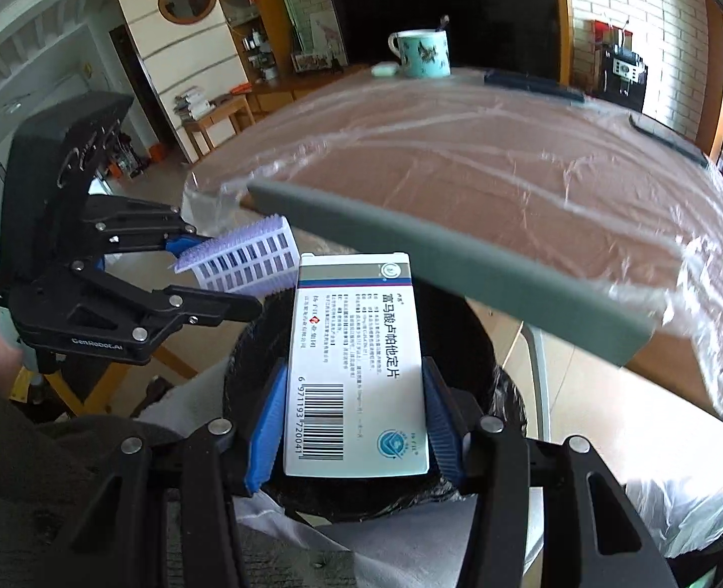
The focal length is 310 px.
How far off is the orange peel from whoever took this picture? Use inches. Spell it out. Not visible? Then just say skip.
skip
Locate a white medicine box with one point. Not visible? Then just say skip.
(356, 366)
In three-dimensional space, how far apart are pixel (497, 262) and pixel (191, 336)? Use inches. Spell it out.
Fifty-two inches.
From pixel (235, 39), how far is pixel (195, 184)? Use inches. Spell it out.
One hundred ten inches.
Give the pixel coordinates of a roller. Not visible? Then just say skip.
(251, 261)
